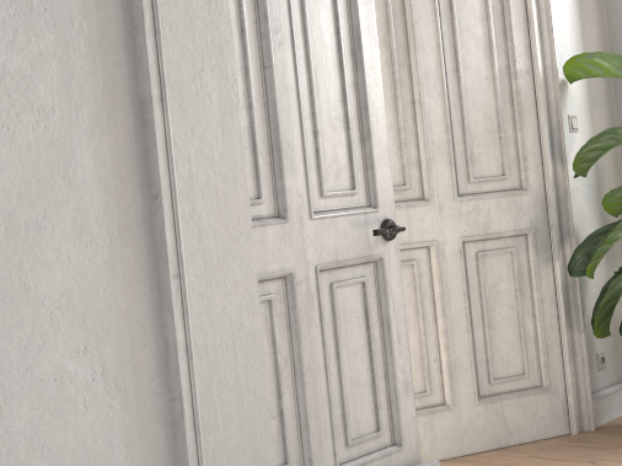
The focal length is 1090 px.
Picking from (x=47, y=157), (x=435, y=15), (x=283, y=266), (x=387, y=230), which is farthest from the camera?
(x=435, y=15)

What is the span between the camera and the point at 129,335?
9.90ft

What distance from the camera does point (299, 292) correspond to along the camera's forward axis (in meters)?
3.60

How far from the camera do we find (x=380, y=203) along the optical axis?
3960 millimetres

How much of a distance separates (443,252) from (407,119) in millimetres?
571

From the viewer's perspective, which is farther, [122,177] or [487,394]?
[487,394]

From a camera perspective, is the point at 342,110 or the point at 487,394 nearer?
the point at 342,110

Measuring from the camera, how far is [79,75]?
9.61ft

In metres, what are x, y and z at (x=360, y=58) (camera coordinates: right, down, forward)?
(0.18, -0.63, 3.93)

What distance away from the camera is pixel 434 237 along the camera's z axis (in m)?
4.59

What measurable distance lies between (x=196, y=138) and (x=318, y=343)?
85cm

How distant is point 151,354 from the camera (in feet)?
10.1

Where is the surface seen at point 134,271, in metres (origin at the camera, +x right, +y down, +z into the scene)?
(-0.50, 0.11, 3.04)

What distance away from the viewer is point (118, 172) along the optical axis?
3.02m

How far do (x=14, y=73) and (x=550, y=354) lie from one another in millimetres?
2889

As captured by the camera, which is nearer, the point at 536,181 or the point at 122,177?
the point at 122,177

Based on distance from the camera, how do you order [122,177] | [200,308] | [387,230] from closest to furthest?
[122,177], [200,308], [387,230]

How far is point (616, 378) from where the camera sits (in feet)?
17.1

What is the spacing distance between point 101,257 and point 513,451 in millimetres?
2348

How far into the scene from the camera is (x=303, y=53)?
146 inches

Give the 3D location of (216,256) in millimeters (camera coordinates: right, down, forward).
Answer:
(-285, 71, 3292)

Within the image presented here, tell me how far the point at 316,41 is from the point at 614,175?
2.13m

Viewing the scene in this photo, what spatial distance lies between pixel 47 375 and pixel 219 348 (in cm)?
63
